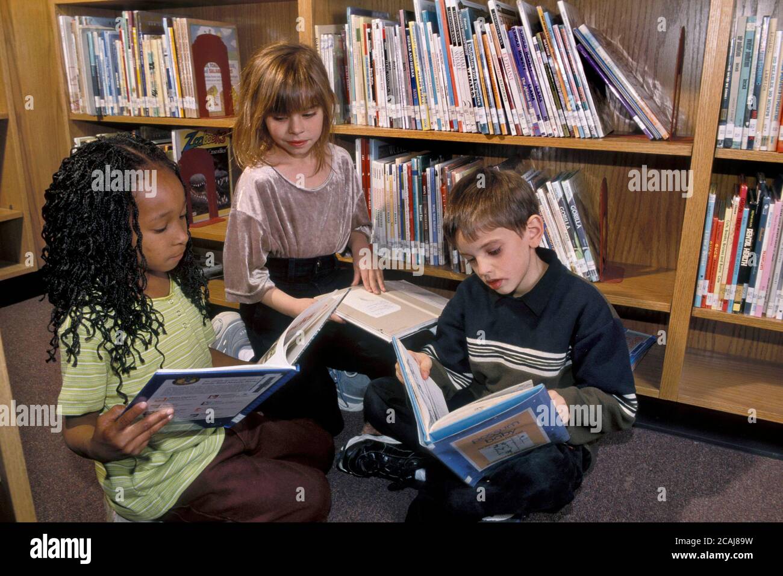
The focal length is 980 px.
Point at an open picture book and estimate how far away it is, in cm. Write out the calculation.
Location: (233, 382)
Endpoints: (125, 410), (346, 292)
Apparent span = √((346 - 125)² + (410 - 292)²) = 251 px
Actual span ≈ 36.8 cm
Distance = focal length · actual span / apparent span = 980 · 36.8 / 251 = 143.7 cm
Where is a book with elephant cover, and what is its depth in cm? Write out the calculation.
Location: (478, 422)
Endpoints: (412, 408), (566, 440)
Apparent span = √((566 - 412)² + (440 - 408)²) = 157 px
Actual span ≈ 23.2 cm
Distance = focal length · actual span / apparent span = 980 · 23.2 / 157 = 144.8 cm
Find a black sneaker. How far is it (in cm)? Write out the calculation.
Location: (380, 460)
Endpoints: (340, 450), (422, 468)
Apparent span = √((422 - 340)² + (468 - 450)²) = 84 px
Actual span ≈ 15.6 cm
Distance = focal length · actual span / apparent span = 980 · 15.6 / 84 = 182.0 cm
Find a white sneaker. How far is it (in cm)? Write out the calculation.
Location: (232, 336)
Endpoints: (219, 313), (244, 360)
Apparent span = √((244 - 219)² + (360 - 313)²) = 53 px
Actual span ≈ 11.7 cm
Distance = focal length · actual span / apparent span = 980 · 11.7 / 53 = 216.3 cm
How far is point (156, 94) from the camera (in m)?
2.455
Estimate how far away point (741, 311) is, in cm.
186.4
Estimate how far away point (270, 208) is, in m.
1.939
